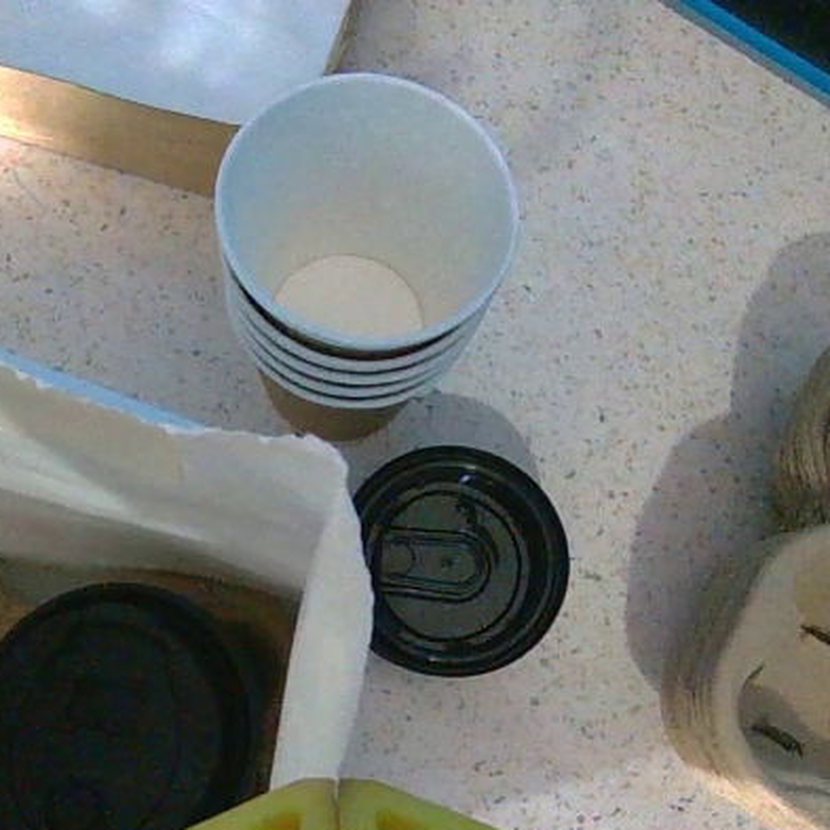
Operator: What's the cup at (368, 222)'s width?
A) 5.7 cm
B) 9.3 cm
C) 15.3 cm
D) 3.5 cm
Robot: B
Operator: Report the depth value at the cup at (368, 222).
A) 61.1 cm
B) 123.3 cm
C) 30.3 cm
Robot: C
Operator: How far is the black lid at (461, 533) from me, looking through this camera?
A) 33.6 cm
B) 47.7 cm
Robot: A
